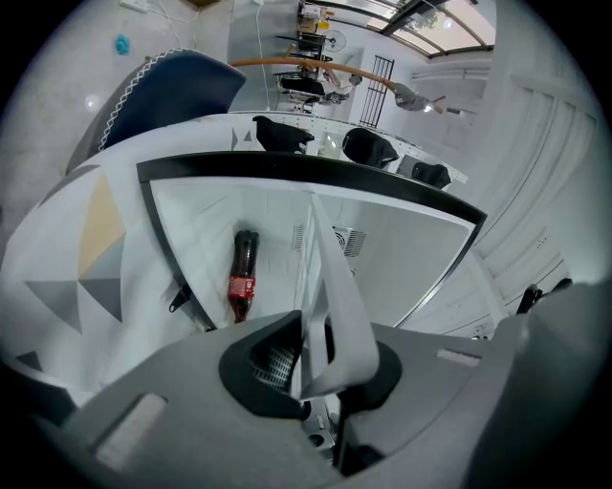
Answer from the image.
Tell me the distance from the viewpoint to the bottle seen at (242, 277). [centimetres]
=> 30.5 cm
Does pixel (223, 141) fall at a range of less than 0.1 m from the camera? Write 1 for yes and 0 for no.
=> 0
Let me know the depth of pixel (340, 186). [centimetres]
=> 11.6 cm
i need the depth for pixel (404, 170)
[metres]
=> 0.659 m
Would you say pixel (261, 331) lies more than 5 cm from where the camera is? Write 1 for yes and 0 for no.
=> 1
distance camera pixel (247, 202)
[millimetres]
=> 323 mm
